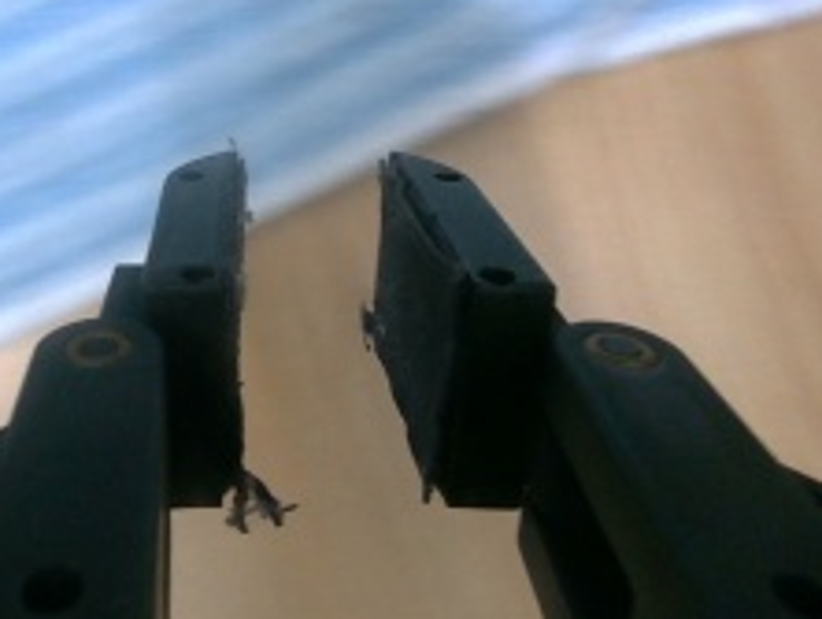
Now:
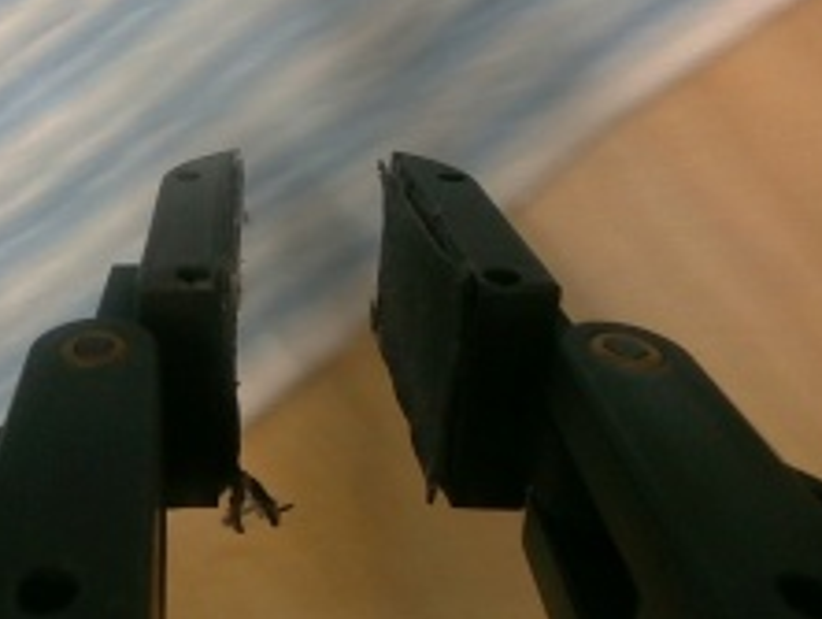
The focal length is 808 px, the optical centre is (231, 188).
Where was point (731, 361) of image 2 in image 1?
[698, 332]
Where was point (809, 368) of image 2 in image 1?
[741, 349]
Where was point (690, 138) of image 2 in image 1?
[713, 184]
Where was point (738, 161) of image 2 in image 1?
[737, 207]
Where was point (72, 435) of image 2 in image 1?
on the gripper
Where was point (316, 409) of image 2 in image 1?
hidden
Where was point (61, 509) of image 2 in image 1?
on the gripper
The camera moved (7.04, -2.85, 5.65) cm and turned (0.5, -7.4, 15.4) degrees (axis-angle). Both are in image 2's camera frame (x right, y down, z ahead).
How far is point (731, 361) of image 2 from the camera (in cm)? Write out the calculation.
Match in image 1: (698, 332)
Lens distortion: small
With the camera's turn undone = (698, 332) rotated by (-0.5, 7.4, -15.4) degrees = (874, 197)
Disparity in y = 197 - 361 = -164 px
Pixels from centre = 197 - 188 = 9 px
Depth = (focal length · move down - pixels from centre · move ahead) / disparity = (808 · (-2.85) - 9 · 5.65) / (-164) = (-2302.8 - 50.85) / (-164) = -2353.65 / (-164) = 14.4 cm
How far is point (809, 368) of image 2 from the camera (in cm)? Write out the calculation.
Match in image 1: (741, 349)
Lens distortion: small
With the camera's turn undone = (741, 349) rotated by (-0.5, 7.4, -15.4) degrees = (930, 202)
Disparity in y = 202 - 368 = -166 px
Pixels from centre = 202 - 188 = 14 px
Depth = (focal length · move down - pixels from centre · move ahead) / disparity = (808 · (-2.85) - 14 · 5.65) / (-166) = (-2302.8 - 79.1) / (-166) = -2381.9 / (-166) = 14.3 cm
